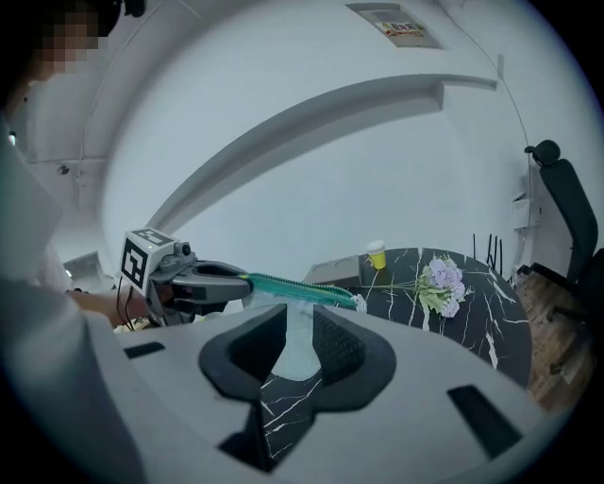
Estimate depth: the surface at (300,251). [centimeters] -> 77.3
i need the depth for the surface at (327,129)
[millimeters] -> 609
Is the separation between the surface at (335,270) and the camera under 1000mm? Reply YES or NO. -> YES
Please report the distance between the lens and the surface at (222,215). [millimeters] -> 813
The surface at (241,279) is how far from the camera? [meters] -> 0.180
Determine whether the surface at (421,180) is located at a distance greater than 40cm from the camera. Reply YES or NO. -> YES
